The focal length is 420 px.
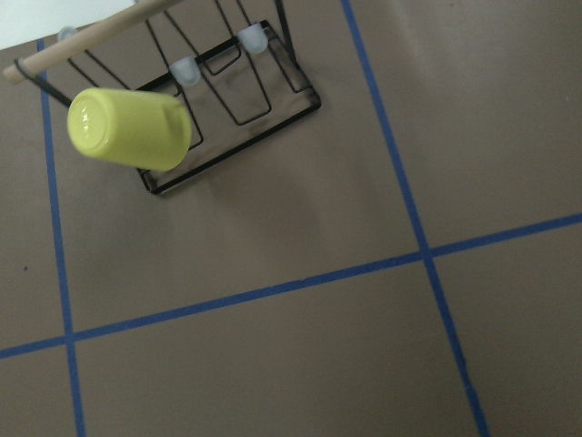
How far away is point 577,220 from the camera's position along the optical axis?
45.1cm

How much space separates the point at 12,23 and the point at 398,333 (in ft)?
1.910

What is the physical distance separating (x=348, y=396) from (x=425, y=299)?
0.422 ft

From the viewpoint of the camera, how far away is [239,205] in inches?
18.43

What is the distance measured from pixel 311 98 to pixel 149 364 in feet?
1.118

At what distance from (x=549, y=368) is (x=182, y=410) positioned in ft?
1.252

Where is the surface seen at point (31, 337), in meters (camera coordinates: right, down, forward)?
(-0.281, 0.127, 0.455)

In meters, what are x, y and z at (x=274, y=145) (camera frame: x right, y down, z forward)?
(-0.019, -0.085, 0.477)

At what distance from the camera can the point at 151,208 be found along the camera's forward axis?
0.471 m

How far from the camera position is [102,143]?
33.7 cm

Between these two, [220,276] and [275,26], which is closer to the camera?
[220,276]

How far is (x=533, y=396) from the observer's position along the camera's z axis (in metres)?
0.428

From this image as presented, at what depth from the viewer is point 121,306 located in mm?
457

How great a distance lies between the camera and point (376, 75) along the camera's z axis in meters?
0.484

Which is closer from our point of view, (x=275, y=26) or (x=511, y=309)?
(x=511, y=309)

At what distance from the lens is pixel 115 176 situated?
0.478 meters

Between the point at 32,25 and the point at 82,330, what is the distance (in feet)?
1.218

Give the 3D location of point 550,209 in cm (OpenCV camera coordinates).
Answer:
(28.0, -1.1, 45.5)

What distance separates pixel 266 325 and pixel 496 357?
0.786 feet

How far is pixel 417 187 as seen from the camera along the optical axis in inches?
18.25

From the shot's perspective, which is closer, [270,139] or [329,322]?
[329,322]
